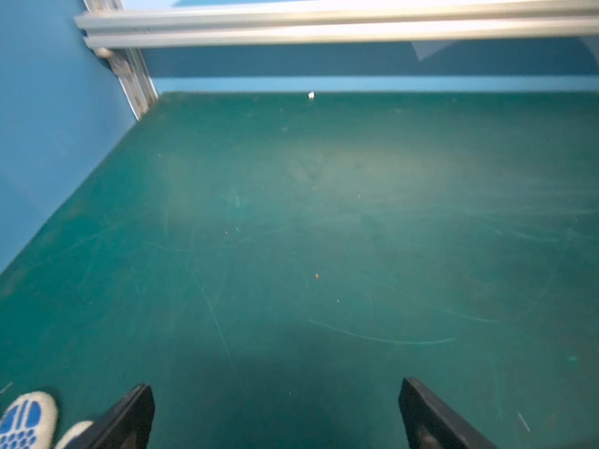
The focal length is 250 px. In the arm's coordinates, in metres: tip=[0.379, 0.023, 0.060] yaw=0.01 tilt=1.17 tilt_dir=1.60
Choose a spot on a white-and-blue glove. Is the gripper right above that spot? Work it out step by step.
White-and-blue glove: pixel (20, 424)
Going straight down, the gripper lands at: (278, 408)
Gap right in the image ≈ -0.137 m
Gap up in the image ≈ -0.006 m
Image right, in the arm's axes = (cos(yaw), sin(yaw)) = (cos(0.01), sin(0.01)) = (1.000, 0.010)
Image up, in the arm's axes = (-sin(yaw), cos(yaw)) = (-0.010, 1.000)
Move = gap right * image right + gap up * image up = -0.137 * (1.000, 0.010) + (-0.006) * (-0.010, 1.000) = (-0.137, -0.007) m
Target = tip + move = (0.379, 0.023) + (-0.137, -0.007) = (0.242, 0.016) m
Distance to move = sqrt((-0.137)^2 + (-0.007)^2) = 0.137 m
Lined up (within 0.02 m)? 0.137 >= 0.02, so no
